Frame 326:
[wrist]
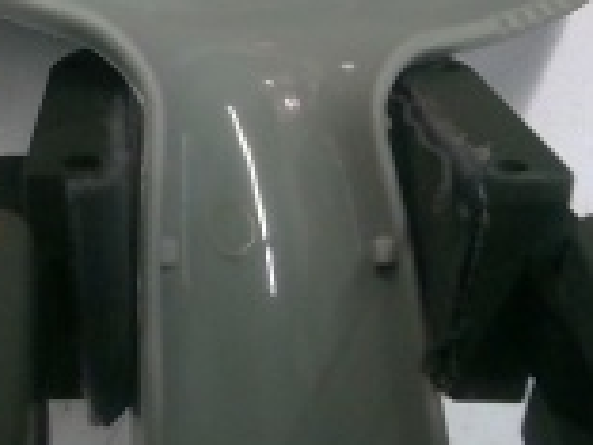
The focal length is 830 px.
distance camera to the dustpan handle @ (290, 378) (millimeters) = 86
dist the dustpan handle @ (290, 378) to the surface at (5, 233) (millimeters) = 32
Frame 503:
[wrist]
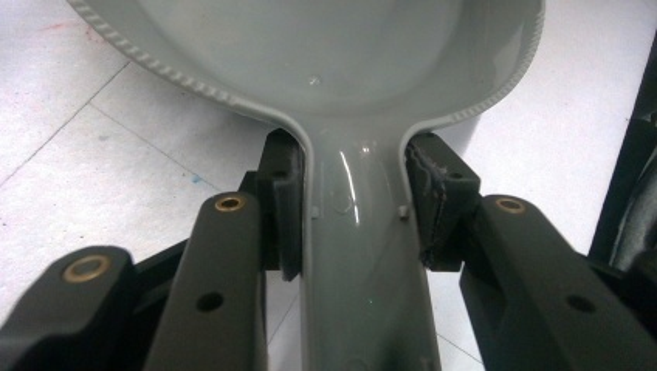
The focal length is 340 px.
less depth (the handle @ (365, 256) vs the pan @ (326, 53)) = handle
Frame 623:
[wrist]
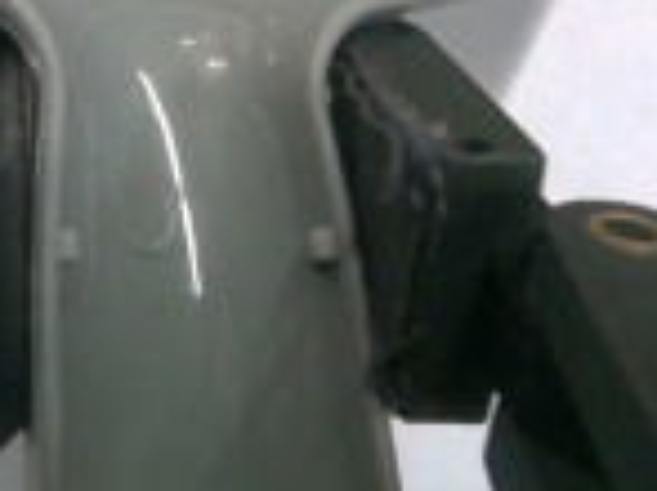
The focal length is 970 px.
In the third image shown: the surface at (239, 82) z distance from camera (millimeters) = 97
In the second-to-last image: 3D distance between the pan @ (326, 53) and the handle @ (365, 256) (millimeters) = 81
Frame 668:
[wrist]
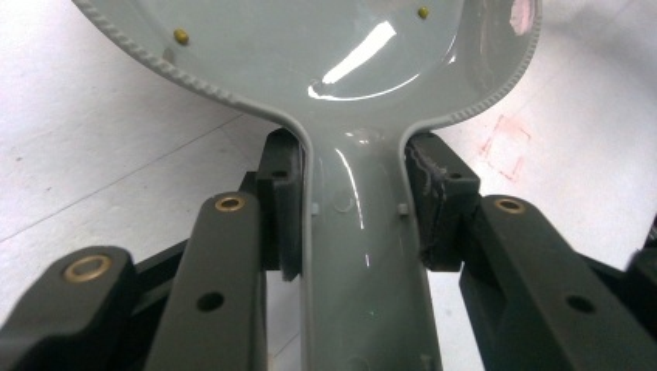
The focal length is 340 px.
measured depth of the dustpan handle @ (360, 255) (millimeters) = 85
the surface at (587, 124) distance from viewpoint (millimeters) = 240
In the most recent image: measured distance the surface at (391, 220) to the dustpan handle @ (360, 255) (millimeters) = 13
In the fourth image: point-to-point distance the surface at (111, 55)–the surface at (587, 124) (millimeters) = 302
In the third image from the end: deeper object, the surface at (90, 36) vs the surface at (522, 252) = surface at (90, 36)
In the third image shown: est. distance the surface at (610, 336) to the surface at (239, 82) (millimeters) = 43
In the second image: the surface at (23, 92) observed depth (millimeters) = 105
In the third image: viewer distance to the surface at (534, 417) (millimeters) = 84
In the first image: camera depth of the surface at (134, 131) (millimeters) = 91
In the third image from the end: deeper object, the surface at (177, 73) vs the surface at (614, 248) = surface at (614, 248)
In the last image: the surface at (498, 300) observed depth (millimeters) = 67
